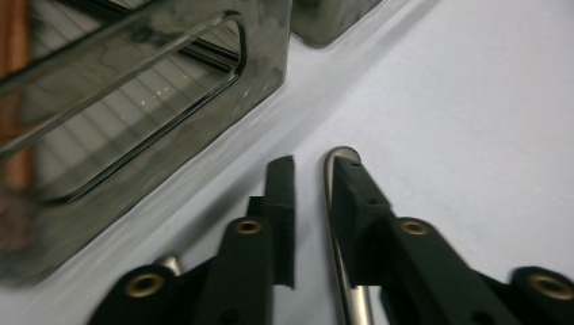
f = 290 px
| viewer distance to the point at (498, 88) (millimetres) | 173 |
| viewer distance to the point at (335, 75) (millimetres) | 168 |
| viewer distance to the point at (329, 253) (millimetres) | 125 |
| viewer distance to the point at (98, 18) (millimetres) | 172 |
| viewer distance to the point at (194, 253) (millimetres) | 121 |
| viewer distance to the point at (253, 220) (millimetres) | 72 |
